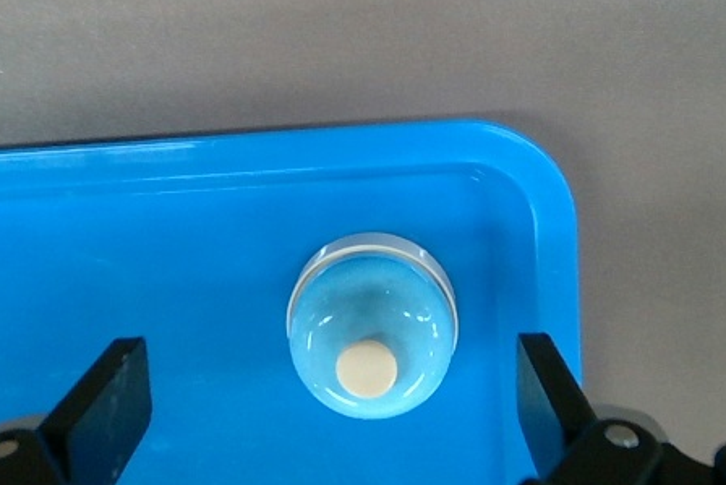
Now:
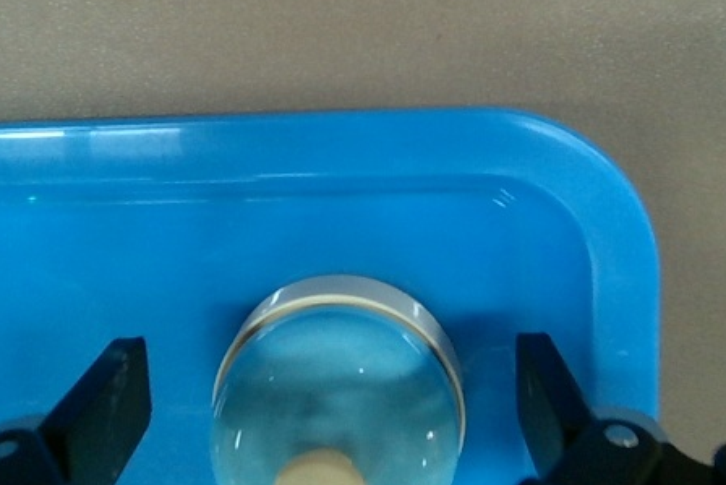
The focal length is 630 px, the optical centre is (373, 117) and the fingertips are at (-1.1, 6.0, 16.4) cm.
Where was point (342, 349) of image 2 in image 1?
[373, 279]
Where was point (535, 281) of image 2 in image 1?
[501, 232]
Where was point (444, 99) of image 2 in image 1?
[436, 110]
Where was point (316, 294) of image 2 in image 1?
[352, 245]
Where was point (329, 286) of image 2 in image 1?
[360, 240]
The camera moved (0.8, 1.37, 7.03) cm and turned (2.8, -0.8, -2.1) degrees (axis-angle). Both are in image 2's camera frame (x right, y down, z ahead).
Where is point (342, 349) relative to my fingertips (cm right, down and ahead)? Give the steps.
Same point in image 1: (373, 279)
Lens distortion: small
Without the rotation = (373, 279) rotated by (-2.8, 0.8, 2.1) degrees = (375, 312)
Disparity in y = 312 − 349 = -37 px
Pixels from centre = 312 − 117 = 195 px
Depth = (focal length × move down − pixels from centre × move ahead) / disparity = (630 × 1.37 − 195 × 7.03) / (-37) = (863.1 − 1370.85) / (-37) = -507.75 / (-37) = 13.7 cm
Right of the camera = (x − centre x) × depth / focal length = (342 − 373) × 13.7 / 630 = -0.7 cm
Down from the camera = (y − centre y) × depth / focal length = (349 − 117) × 13.7 / 630 = 5.0 cm
Offset = (right, down, depth) − fingertips = (-0.7, 5.0, 13.7) − (-1.1, 6.0, 16.4) = (0.4, -1.0, -2.7) cm
Between the fingers? maybe
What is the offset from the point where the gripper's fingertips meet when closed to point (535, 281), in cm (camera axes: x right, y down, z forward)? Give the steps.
Same point in image 1: (501, 232)
Lens distortion: small
Without the rotation = (501, 232) rotated by (-2.8, 0.8, 2.1) degrees = (507, 269)
Disparity in x = 507 − 535 = -28 px
Pixels from centre = 507 − 373 = 134 px
Depth = (focal length × move right − pixels from centre × move ahead) / disparity = (630 × 0.8 − 134 × 7.03) / (-28) = (504 − 942.02) / (-28) = -438.02 / (-28) = 15.6 cm
Right of the camera = (x − centre x) × depth / focal length = (535 − 373) × 15.6 / 630 = 4.0 cm
Down from the camera = (y − centre y) × depth / focal length = (281 − 117) × 15.6 / 630 = 4.1 cm
Offset = (right, down, depth) − fingertips = (4.0, 4.1, 15.6) − (-1.1, 6.0, 16.4) = (5.1, -1.9, -0.8) cm
Between the fingers? no
